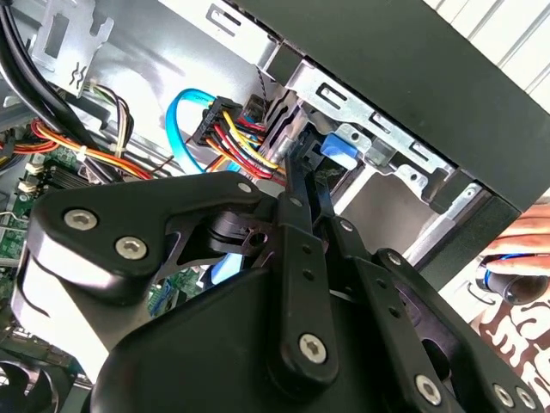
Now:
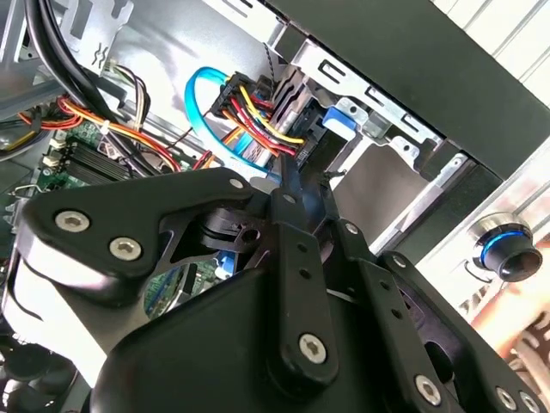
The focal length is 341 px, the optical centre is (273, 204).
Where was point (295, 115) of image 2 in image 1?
[289, 142]
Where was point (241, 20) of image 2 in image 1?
[228, 39]
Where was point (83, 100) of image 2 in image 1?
[57, 124]
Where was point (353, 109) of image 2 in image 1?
[355, 136]
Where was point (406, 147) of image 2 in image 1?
[414, 176]
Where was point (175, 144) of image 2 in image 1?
[162, 166]
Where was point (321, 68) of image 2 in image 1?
[320, 92]
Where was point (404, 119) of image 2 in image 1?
[412, 147]
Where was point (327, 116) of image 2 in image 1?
[326, 143]
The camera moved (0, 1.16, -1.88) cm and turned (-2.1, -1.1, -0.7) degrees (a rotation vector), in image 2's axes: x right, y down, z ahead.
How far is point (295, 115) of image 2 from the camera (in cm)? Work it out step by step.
Match in image 1: (289, 142)
Lens distortion: small
With the camera's turn undone = (289, 142) rotated by (2.1, 1.1, 0.7) degrees = (297, 129)
Parallax in y = 129 − 115 = 14 px
Pixels from centre = 129 − 204 = -75 px
Depth = (focal length × move down − pixels from centre × move ahead) ÷ parallax = (341 × 1.16 − (-75) × (-1.88)) ÷ 14 = (395.56 − 141) ÷ 14 = 254.56 ÷ 14 = 18.2 cm
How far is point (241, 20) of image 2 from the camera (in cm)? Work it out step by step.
Match in image 1: (228, 39)
Lens distortion: small
With the camera's turn undone = (228, 39) rotated by (2.1, 1.1, 0.7) degrees = (236, 23)
Parallax in x = 236 − 241 = -5 px, too small to triangulate
Depth ≈ 13.6 cm
